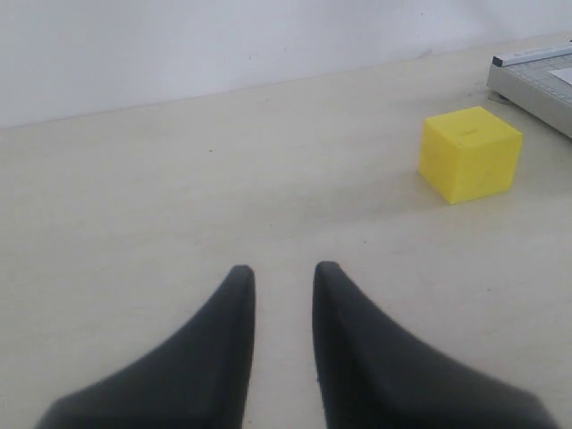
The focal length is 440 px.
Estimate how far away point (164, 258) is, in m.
0.378
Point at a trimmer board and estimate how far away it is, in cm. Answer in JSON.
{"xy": [536, 80], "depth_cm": 51.2}
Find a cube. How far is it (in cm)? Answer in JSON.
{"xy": [469, 155], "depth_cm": 37.8}
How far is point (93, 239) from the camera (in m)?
0.405
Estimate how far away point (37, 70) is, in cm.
58.5
